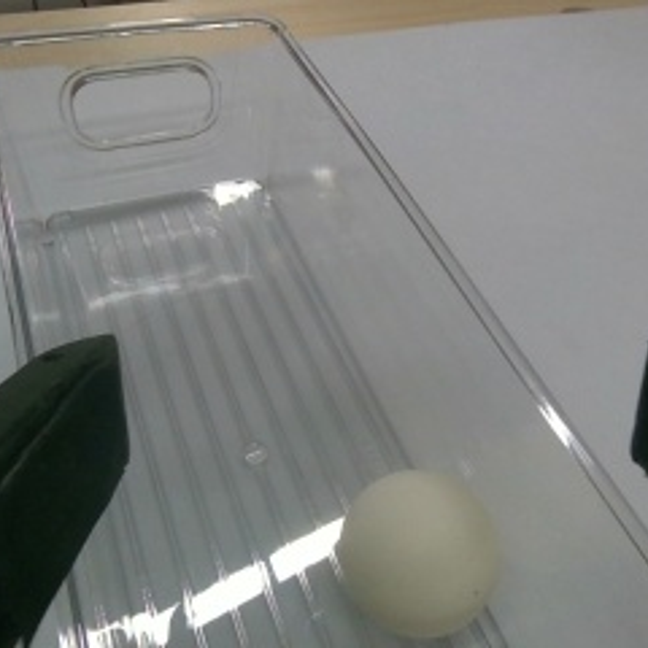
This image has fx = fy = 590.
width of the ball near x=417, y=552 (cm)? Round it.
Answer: 4
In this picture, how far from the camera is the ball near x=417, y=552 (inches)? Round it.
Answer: 5
